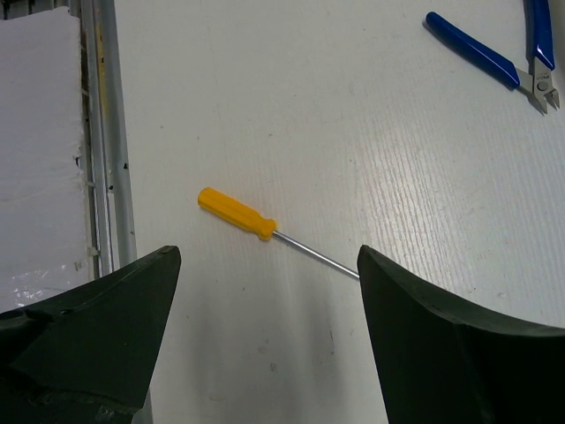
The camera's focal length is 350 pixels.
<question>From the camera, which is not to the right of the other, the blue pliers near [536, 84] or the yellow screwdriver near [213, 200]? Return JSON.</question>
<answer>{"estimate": "the yellow screwdriver"}</answer>
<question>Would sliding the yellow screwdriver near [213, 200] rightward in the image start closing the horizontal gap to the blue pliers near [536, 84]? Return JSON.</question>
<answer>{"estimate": "yes"}</answer>
